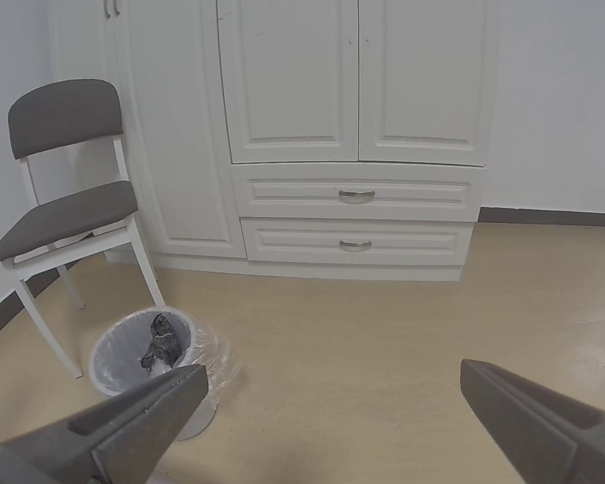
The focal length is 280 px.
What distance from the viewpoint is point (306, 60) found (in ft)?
2.183

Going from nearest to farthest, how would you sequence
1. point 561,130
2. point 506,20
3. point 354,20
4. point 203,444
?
point 203,444 < point 354,20 < point 506,20 < point 561,130

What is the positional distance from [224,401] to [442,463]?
1.692ft

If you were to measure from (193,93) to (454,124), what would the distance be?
30.79 inches

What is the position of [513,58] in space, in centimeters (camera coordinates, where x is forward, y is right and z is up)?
(90.1, 96.2, 85.1)

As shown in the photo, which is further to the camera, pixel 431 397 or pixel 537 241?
pixel 537 241

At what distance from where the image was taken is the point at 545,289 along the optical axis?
2.722 ft

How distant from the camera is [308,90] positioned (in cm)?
70.6

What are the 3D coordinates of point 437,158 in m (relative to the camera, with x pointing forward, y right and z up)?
(0.728, 0.393, 0.243)

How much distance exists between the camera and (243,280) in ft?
3.499

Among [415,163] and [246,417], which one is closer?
[246,417]

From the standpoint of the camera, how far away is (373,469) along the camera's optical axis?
0.454 meters

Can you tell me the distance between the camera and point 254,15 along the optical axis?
2.034ft

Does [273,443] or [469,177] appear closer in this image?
[273,443]

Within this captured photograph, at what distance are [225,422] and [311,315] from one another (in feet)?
1.347

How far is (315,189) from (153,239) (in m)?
0.718

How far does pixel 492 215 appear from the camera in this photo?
129.8 centimetres

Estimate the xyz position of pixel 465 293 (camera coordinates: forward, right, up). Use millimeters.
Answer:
(881, 581, -189)

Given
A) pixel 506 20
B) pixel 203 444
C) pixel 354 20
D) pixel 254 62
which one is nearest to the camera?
pixel 203 444

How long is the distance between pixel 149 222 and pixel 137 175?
194mm

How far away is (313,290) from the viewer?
38.57 inches

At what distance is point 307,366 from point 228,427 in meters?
0.253

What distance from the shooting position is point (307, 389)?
0.644 m
